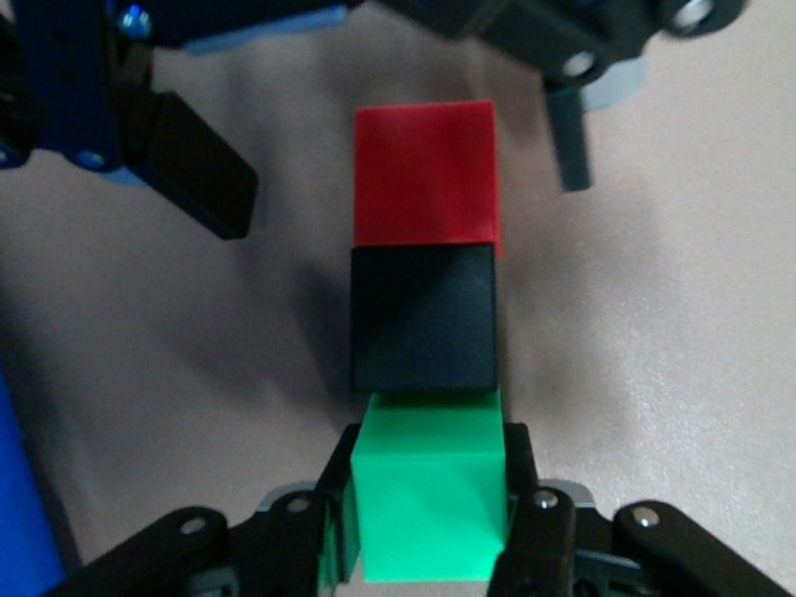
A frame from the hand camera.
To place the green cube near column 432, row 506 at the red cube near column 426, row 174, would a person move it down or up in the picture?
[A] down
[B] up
[B] up
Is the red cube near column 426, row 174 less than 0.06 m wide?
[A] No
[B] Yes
[B] Yes
